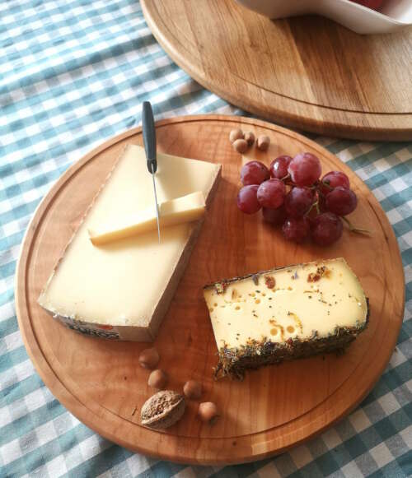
Taking its longest dimension, the herb-crusted cheese wedge at (x=284, y=314) measures about 10.6 cm.
A grasp on the red grape at (x=305, y=169) requires a jaw opening of about 2.4 cm.
The distance between the lens and the bunch of red grapes is 51.6 cm.
The real-world distance between the red grape at (x=305, y=169) and the bunch of red grapes at (x=297, y=197) is approximately 2.2 cm.
To grasp the wedge of hard cheese at (x=129, y=262), the gripper must open about 8.2 cm.
The width of the bunch of red grapes is 8.6 cm.
The red grape at (x=305, y=169) is at a depth of 51.9 cm.
